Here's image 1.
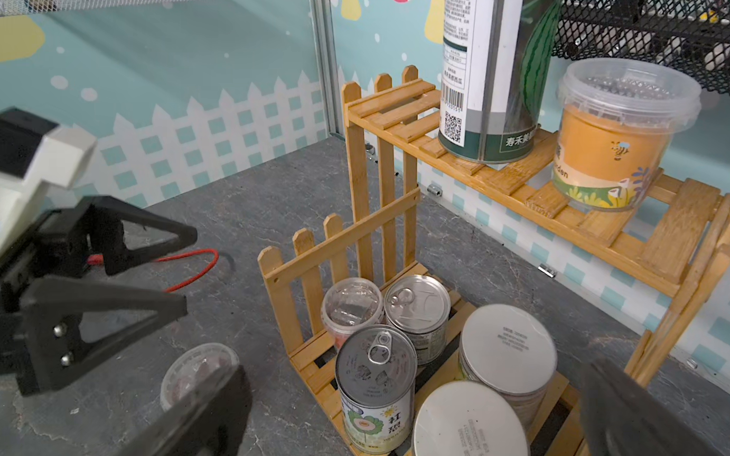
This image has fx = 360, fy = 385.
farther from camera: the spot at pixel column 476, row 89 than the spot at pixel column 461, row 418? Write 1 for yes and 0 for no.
0
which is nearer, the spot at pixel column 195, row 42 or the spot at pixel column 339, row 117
The spot at pixel column 195, row 42.
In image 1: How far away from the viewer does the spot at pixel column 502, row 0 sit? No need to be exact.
18 centimetres.
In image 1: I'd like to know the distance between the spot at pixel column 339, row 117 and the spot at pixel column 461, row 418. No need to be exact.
76 centimetres.
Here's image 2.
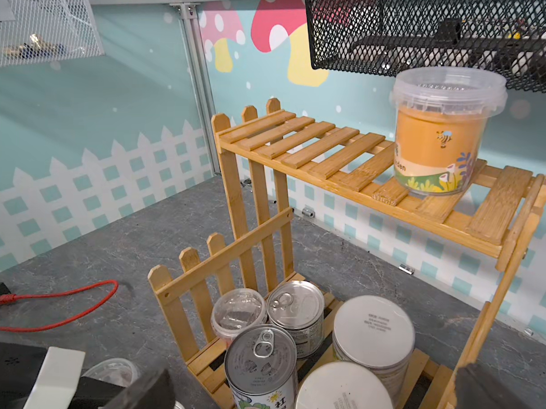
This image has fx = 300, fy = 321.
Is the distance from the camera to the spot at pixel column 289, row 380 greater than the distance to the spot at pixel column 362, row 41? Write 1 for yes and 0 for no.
0
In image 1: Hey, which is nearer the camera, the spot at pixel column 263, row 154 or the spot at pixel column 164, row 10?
The spot at pixel column 164, row 10.
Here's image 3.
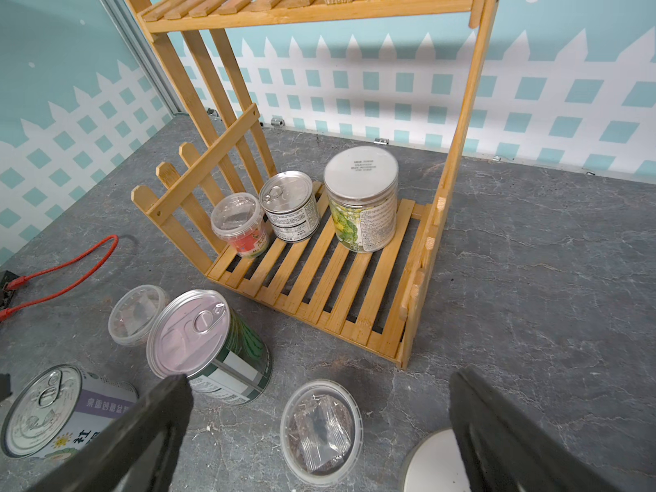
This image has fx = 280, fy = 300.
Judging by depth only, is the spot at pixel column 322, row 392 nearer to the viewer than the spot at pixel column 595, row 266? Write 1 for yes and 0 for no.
1
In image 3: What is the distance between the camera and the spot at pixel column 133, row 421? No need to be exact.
7 centimetres.
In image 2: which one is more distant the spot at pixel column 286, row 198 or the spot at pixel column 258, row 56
The spot at pixel column 258, row 56.
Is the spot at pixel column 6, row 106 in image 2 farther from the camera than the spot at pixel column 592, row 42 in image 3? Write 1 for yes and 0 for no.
1
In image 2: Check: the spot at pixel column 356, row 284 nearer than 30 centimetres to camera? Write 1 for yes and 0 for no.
0
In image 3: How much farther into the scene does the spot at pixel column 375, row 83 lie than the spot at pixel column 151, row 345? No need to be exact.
26 centimetres.
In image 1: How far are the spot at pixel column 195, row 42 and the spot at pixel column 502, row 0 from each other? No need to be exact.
67 centimetres.
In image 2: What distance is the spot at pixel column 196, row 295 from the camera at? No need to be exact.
39 centimetres.
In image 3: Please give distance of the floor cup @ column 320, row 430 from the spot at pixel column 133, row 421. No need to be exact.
20 centimetres.
